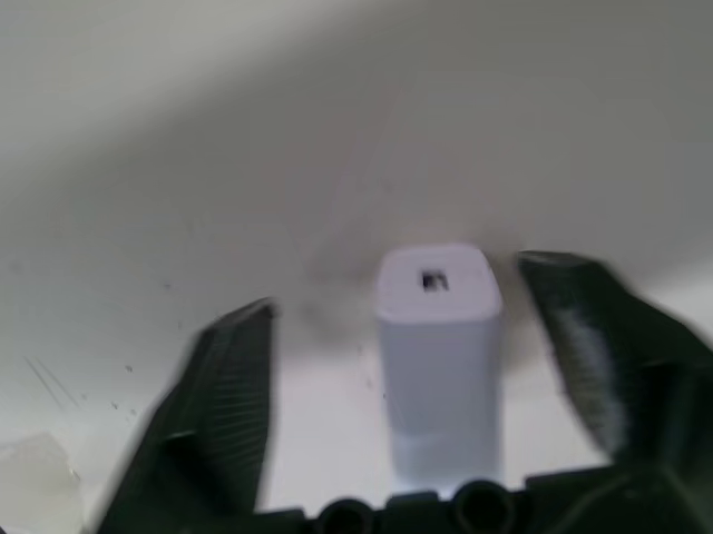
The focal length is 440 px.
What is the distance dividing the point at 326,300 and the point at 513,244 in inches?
1.91

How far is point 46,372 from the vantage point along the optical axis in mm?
160

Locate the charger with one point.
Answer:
[437, 356]

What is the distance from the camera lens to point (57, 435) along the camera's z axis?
0.17 m

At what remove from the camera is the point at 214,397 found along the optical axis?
0.07m

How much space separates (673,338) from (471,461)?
4.8cm

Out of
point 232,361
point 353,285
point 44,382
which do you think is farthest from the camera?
point 44,382

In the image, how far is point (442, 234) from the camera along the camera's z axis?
0.11m

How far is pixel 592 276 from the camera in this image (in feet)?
0.27

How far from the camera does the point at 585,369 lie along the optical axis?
8.0 cm

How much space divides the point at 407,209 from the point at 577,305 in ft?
0.14

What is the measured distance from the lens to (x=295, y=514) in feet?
0.21

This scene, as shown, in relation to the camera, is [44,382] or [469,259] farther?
[44,382]

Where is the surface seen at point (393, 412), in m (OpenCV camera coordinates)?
(0.009, 0.031, 0.093)

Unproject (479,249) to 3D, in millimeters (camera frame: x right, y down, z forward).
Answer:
(31, -4, 107)

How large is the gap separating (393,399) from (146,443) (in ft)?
0.16

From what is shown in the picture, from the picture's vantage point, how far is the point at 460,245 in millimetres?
107

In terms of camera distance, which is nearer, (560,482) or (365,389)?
(560,482)
